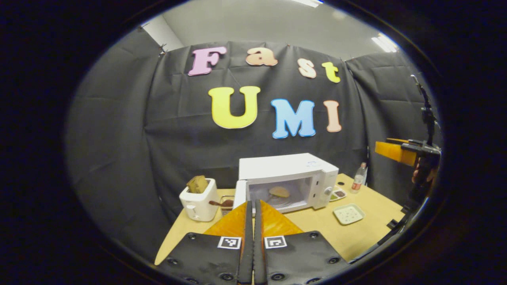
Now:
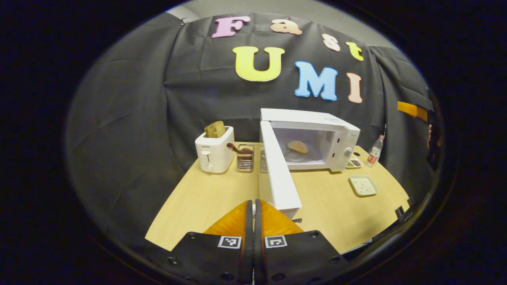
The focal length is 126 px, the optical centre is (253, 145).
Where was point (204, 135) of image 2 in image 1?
[187, 190]
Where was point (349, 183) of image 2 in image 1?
[333, 216]
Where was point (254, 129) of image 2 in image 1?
[236, 175]
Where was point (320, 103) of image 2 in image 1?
[299, 140]
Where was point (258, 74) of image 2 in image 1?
[235, 120]
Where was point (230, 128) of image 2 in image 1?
[212, 181]
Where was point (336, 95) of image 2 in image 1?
[314, 129]
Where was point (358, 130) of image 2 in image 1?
[336, 169]
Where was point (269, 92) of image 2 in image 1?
[247, 138]
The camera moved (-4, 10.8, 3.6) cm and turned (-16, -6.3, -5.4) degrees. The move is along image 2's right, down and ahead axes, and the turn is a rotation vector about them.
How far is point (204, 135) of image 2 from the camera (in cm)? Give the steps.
Same point in image 1: (187, 190)
Lens distortion: too large to triangulate
Depth ≈ 53.8 cm
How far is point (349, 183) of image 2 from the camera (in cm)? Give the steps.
Same point in image 1: (333, 216)
Lens distortion: too large to triangulate
Depth ≈ 45.4 cm
